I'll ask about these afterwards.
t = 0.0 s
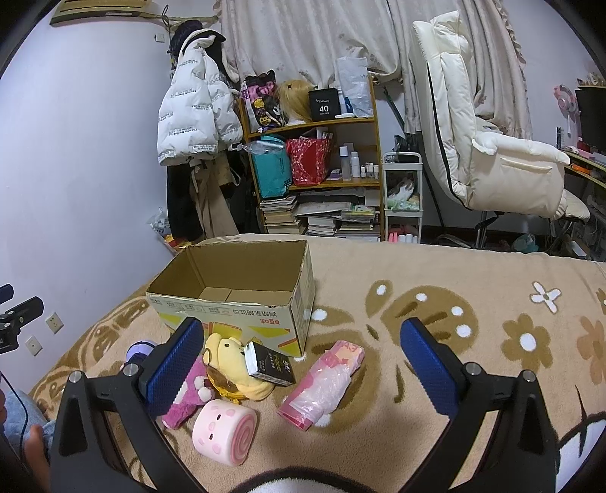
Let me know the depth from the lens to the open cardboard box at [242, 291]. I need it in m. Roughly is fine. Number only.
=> 0.45
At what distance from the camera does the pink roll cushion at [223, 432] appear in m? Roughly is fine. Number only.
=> 0.18
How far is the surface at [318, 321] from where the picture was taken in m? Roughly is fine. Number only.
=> 0.37
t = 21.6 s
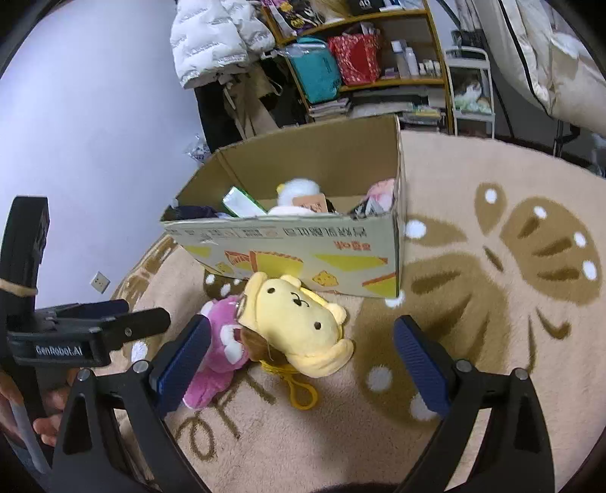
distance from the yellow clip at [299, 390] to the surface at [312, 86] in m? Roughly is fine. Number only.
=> 1.11
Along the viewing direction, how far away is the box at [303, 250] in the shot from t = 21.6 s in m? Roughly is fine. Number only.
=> 0.17
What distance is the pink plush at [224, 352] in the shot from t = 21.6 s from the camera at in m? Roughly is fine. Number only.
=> 0.18
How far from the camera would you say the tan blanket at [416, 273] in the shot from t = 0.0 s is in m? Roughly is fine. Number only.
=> 0.43
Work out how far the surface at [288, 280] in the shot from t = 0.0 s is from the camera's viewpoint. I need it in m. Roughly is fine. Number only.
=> 0.42
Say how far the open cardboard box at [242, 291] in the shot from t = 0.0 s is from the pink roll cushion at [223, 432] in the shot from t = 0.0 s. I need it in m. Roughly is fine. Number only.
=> 0.30
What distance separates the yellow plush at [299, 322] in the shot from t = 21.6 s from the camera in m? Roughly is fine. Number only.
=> 0.17
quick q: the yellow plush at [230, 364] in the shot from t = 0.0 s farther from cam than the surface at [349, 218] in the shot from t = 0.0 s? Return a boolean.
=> false
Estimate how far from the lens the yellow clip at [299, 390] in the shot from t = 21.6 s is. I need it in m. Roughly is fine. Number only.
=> 0.18
